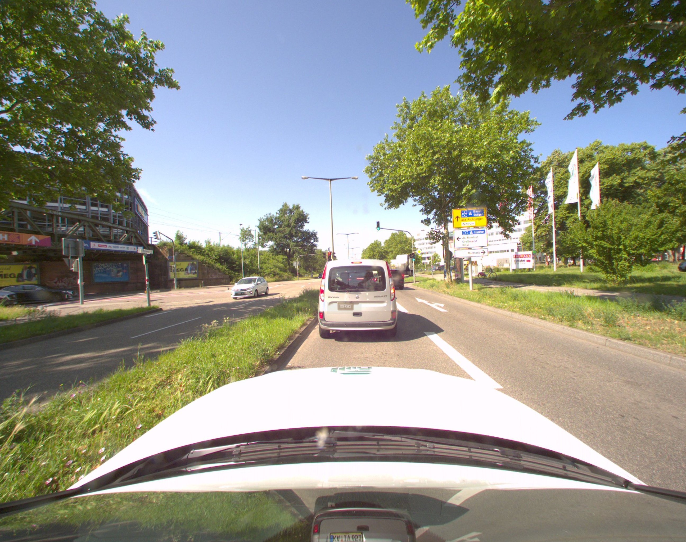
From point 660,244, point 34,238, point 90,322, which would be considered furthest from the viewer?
point 34,238

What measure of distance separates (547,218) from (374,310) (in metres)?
57.6

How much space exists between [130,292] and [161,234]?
9409 mm

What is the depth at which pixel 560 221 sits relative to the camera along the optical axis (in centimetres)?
4456

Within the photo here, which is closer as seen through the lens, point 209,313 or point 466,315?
point 466,315

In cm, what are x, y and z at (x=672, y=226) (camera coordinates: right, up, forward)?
(1686, 219, 1333)

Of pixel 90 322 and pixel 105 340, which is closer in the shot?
pixel 105 340

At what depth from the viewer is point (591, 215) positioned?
14.3m

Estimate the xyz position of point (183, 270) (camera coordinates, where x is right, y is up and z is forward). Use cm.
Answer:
(-2501, -16, 3901)

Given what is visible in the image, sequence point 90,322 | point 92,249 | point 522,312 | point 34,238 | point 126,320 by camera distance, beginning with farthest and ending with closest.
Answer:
1. point 92,249
2. point 34,238
3. point 126,320
4. point 90,322
5. point 522,312

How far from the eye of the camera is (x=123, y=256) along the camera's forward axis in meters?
36.4

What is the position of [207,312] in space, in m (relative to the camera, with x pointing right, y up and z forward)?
(-6.25, -1.90, 11.44)

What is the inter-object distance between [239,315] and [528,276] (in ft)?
80.4

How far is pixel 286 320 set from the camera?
6.26 meters

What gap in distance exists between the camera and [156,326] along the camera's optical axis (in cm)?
876

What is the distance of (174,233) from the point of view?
137 ft

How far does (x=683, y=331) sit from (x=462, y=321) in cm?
397

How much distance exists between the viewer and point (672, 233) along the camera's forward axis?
44.5ft

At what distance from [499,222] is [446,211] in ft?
21.4

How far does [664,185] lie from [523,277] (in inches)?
389

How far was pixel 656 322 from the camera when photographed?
5.90 meters

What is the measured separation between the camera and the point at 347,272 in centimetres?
722

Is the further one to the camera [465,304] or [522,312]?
[465,304]
